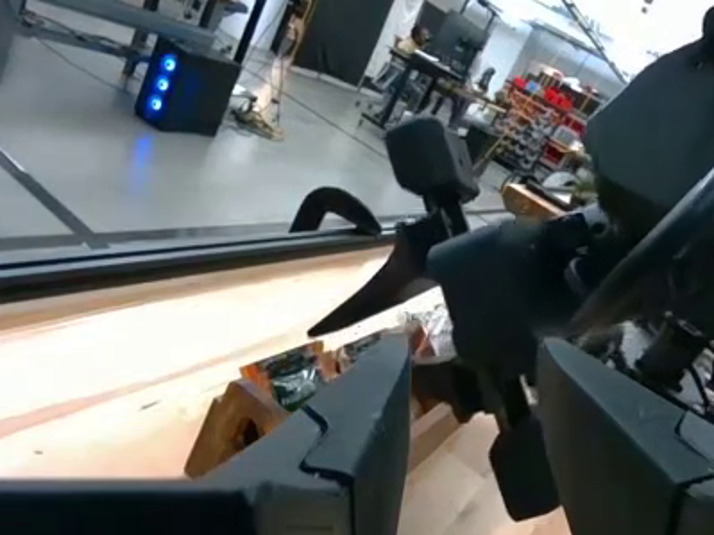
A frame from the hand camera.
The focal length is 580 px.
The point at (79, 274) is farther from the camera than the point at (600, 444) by 13.2 in.
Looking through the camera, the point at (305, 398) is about 13.0 in away.
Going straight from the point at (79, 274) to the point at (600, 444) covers 15.8 in.
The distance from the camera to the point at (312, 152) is 155.0 in.
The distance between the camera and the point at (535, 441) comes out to 10.1 in.
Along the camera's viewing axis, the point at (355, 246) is 27.3 in out.
